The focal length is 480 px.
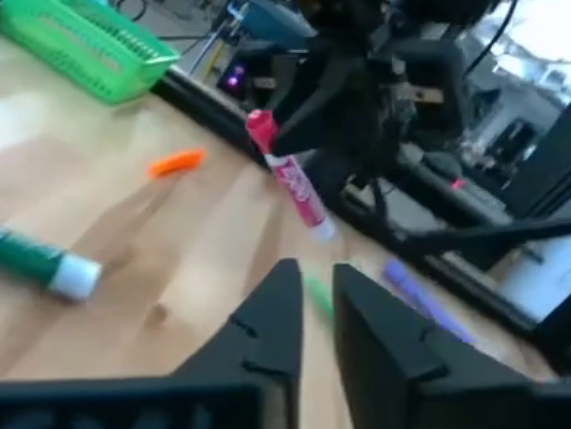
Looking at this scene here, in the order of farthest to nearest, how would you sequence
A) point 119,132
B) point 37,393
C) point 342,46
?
point 119,132 → point 342,46 → point 37,393

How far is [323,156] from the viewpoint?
56.3 cm

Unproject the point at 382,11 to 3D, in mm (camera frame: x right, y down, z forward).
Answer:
(66, -139, 321)

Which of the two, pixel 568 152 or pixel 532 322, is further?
pixel 568 152

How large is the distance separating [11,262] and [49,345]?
0.138 ft

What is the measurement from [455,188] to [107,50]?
0.72 m

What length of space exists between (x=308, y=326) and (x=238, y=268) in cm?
6.5

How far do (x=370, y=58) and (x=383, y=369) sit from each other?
0.28 metres

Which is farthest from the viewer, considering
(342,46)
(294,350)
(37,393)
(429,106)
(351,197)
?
(351,197)

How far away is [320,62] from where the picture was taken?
338mm

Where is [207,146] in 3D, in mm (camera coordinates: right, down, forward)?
(-83, -73, 506)

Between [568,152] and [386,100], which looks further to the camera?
[568,152]

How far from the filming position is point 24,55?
1.358 ft

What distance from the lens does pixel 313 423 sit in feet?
0.85

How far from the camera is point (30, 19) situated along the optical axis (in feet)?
1.35

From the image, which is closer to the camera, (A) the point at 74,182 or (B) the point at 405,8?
(A) the point at 74,182

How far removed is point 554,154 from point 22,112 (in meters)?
4.05

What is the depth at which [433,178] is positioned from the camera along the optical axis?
0.91 meters

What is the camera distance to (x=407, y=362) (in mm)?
64

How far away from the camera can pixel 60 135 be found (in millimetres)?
342

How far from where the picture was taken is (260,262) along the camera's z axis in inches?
14.59

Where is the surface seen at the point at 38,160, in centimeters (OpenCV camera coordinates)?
(-15.8, -3.4, 30.0)

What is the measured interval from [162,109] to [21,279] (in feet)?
1.08
